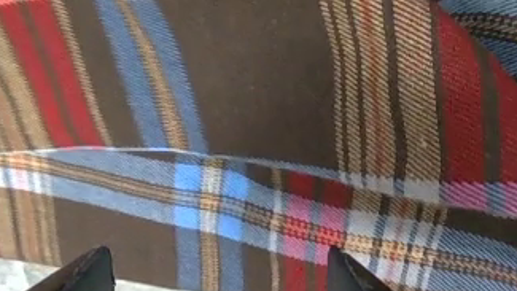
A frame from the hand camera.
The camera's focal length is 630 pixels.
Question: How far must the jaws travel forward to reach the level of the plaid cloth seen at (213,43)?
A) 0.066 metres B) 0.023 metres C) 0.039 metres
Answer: C) 0.039 metres

